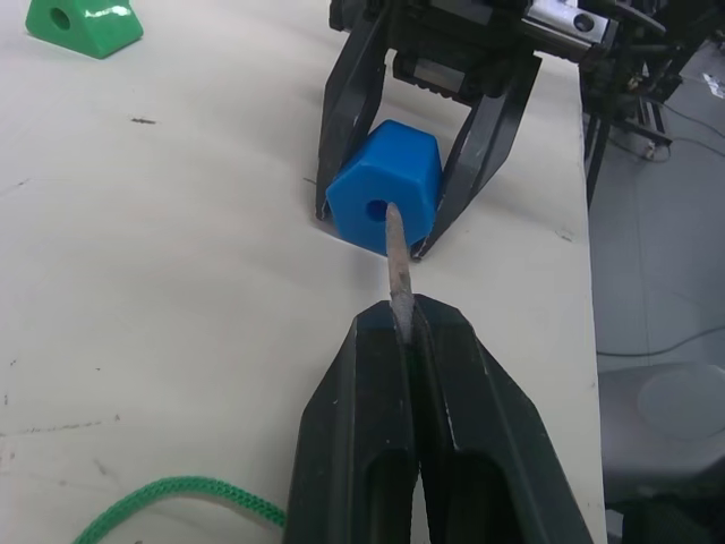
Question: Distance of the spot at (391, 325) from the lens? Give it in millimeters.
Answer: 77 mm

Question: What distance separates the spot at (391, 325) from the spot at (445, 400)? Give it in millimeters.
Answer: 19 mm

Question: What's the depth of the spot at (445, 400) in this frame? Give it in millimeters.
Answer: 60 mm

Question: Judging from the image, how far is the small dark blue plastic cube seen at (385, 201) from the spot at (127, 494)? Give it in millimeters.
Answer: 99 mm

Question: How much distance lies between the spot at (348, 261) and the spot at (339, 277), point to point? Give it in millimeters.
Answer: 7 mm

Question: How far is it from the spot at (20, 358) over to the spot at (545, 35)? Give it in millimeters.
Answer: 163 mm

Question: Which has the larger depth value, the spot at (339, 277) or the spot at (127, 494)?
Answer: The spot at (339, 277)

